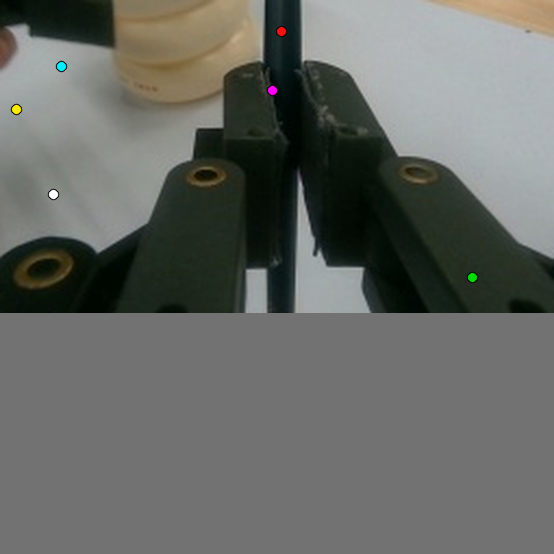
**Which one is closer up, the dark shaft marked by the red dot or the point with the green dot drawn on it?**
the point with the green dot drawn on it

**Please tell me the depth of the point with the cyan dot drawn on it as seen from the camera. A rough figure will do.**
36 centimetres

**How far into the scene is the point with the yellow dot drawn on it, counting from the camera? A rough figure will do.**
33 centimetres

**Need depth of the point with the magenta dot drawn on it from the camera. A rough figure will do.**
9 centimetres

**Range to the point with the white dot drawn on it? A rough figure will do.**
27 centimetres

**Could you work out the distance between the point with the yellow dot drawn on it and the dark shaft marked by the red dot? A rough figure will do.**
31 centimetres

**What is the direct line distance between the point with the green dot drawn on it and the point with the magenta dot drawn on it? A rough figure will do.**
5 centimetres

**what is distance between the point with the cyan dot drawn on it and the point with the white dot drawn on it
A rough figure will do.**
14 centimetres

